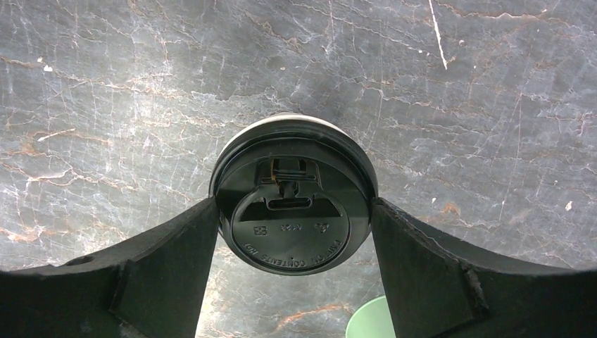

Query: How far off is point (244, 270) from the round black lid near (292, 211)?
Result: 190 millimetres
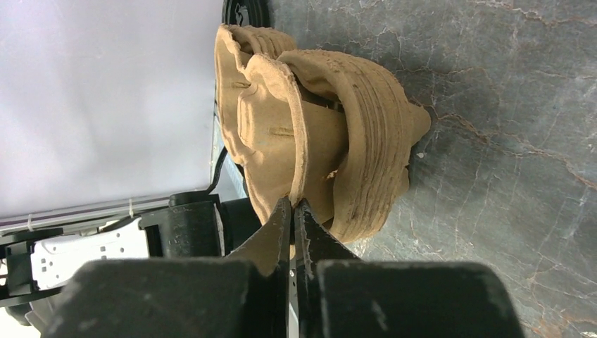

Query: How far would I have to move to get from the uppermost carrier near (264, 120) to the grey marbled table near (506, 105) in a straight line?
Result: 133 millimetres
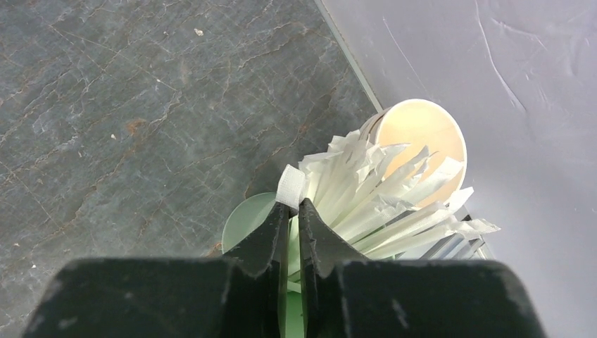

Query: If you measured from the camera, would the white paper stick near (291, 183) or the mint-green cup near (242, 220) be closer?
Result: The white paper stick
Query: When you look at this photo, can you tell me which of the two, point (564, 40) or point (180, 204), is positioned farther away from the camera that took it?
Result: Point (180, 204)
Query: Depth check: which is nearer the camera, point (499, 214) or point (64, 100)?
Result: Point (64, 100)
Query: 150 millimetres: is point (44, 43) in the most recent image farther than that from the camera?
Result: Yes
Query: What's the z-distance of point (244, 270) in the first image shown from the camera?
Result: 310 millimetres
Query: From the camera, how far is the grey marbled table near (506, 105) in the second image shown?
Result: 143 millimetres
